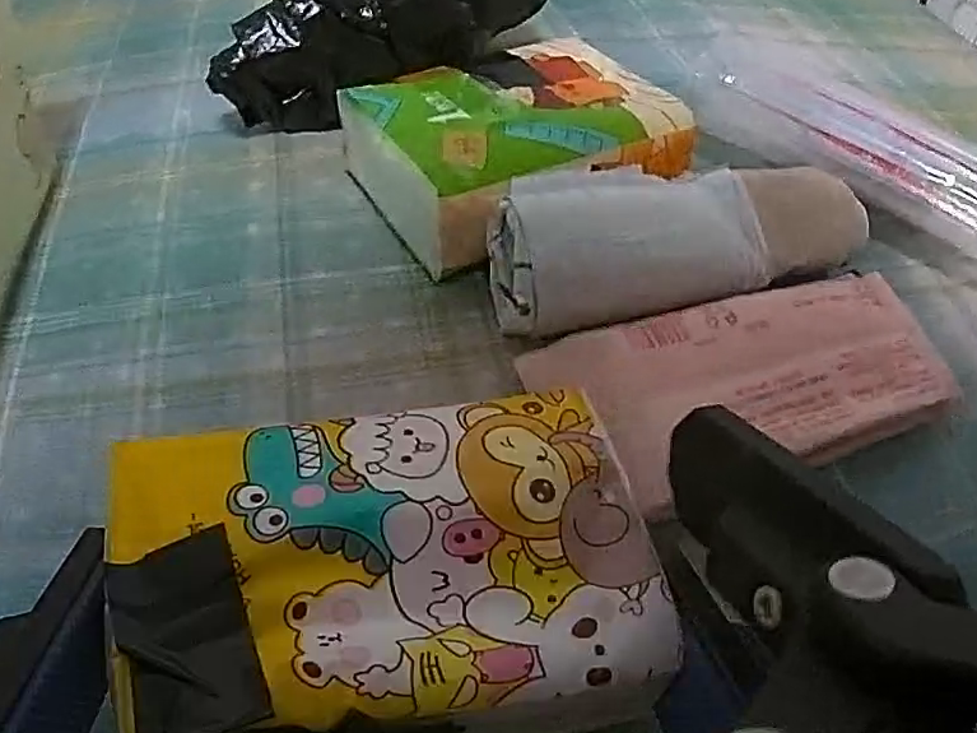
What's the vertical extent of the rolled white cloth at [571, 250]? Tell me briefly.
It's 0.024 m tall.
